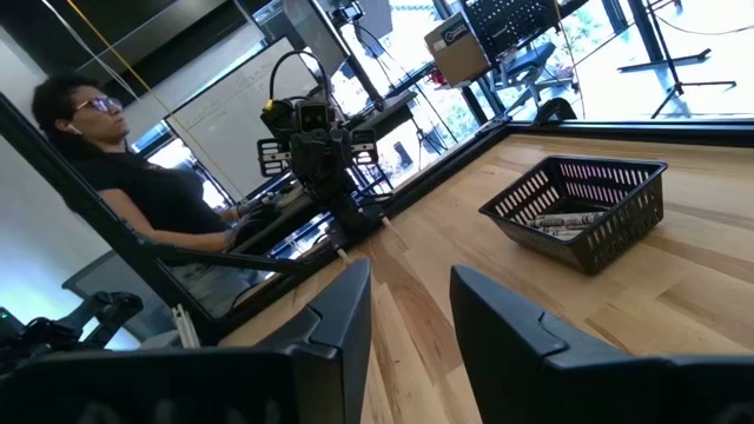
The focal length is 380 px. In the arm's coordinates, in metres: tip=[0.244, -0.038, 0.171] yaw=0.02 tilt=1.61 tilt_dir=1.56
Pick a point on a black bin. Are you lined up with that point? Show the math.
Black bin: pixel (571, 184)
Going straight down, the gripper lands: below the picture
Gap right in the picture ≈ 0.140 m
Gap up in the picture ≈ 0.320 m
Picture right, in the arm's axes = (cos(yaw), sin(yaw)) = (cos(0.02), sin(0.02)) = (1.000, 0.020)
Picture up, in the arm's axes = (-sin(yaw), cos(yaw)) = (-0.020, 1.000)
Move = gap right × picture right + gap up × picture up = 0.140 × (1.000, 0.020) + 0.320 × (-0.020, 1.000) = (0.134, 0.323) m
New position = tip + move = (0.244, -0.038) + (0.134, 0.323) = (0.378, 0.285) m
Distance to move = √(0.134² + 0.323²) = 0.350 m
Lined up (within 0.02 m)? 0.350 ≥ 0.02, so no
